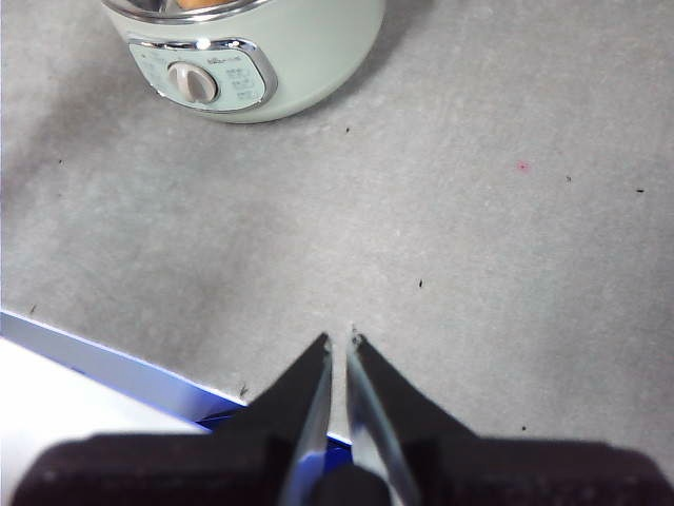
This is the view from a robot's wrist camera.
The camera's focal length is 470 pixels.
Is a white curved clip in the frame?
no
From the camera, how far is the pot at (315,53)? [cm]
38.6
